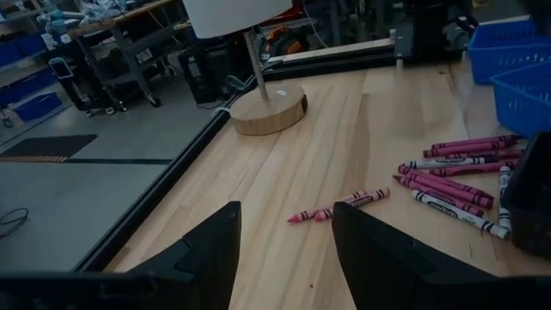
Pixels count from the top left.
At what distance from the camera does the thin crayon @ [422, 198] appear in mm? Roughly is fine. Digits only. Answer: 293
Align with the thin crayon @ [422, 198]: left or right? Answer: right
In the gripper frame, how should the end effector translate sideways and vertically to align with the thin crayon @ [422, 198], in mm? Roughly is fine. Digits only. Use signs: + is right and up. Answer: [150, -75]
